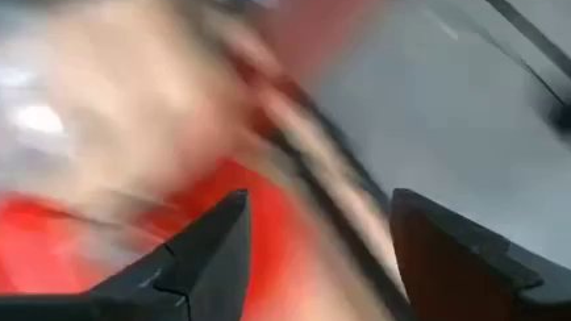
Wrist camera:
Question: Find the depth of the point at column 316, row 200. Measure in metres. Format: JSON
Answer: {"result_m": 0.389}

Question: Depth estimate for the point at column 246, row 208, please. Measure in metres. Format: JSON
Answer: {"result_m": 0.094}

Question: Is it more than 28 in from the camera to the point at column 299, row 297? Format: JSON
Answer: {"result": false}

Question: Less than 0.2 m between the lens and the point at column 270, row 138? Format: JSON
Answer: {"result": false}

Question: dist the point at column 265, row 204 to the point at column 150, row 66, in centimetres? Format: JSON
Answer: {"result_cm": 20.5}

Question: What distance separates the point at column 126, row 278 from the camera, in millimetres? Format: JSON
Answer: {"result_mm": 64}

